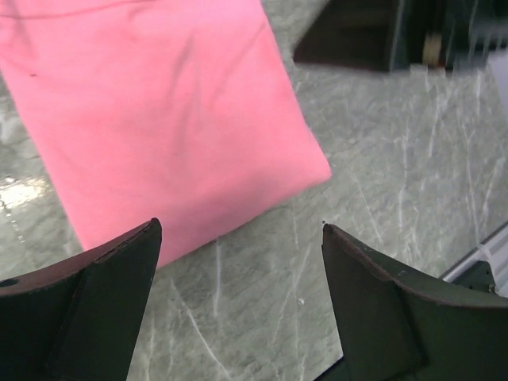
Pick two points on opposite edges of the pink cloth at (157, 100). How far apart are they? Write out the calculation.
Actual size ~ 21.2 cm
Opposite edges: (39, 150), (277, 50)
Apparent size = sqrt((277 - 39)**2 + (150 - 50)**2) = 258 px
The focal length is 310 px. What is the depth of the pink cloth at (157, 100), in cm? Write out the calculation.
Depth = focal length * actual size / apparent size = 310 * 21.2 / 258 = 25.5 cm
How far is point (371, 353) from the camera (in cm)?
8.8
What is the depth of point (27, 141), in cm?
20.3
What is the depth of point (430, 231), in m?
0.370
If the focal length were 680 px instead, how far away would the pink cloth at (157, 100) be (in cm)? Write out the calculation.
Depth = focal length * actual size / apparent size = 680 * 21.2 / 258 = 55.9 cm
